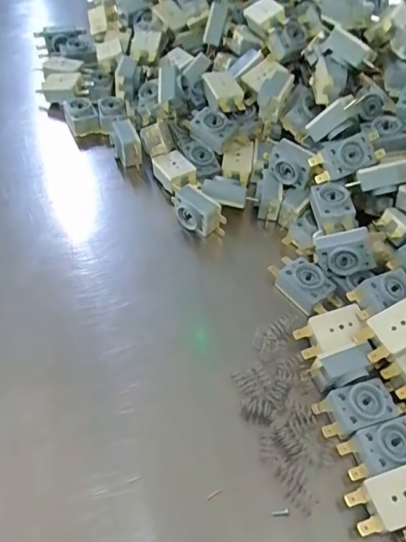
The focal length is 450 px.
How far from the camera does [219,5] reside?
0.480m

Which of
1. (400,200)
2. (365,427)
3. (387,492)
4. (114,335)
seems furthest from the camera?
(400,200)

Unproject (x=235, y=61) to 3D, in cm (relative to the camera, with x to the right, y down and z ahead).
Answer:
(3.2, -21.2, 45.9)

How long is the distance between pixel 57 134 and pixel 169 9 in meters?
0.205

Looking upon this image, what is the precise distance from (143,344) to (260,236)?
5.72 inches

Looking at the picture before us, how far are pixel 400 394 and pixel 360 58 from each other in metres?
0.281

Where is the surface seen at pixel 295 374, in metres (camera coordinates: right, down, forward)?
(0.061, 0.069, 0.298)

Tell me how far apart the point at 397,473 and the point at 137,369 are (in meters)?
0.167

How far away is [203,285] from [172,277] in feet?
0.082

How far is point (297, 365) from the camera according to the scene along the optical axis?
30.2cm

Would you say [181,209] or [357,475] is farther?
[181,209]

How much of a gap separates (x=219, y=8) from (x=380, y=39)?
17.5 cm

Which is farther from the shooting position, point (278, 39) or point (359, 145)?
point (278, 39)

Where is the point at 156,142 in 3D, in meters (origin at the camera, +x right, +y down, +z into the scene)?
(-0.042, -0.116, 0.409)

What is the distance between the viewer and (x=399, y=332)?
0.285 meters

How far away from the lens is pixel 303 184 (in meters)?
0.380

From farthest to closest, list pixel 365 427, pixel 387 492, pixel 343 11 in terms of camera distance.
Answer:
1. pixel 343 11
2. pixel 365 427
3. pixel 387 492

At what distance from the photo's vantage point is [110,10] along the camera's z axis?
24.54 inches

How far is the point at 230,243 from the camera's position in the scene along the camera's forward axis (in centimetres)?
38.8

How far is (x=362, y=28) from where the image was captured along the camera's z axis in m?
0.401

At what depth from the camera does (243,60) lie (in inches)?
17.86

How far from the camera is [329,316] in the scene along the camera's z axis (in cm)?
31.1

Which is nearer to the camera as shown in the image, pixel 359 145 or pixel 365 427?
pixel 365 427
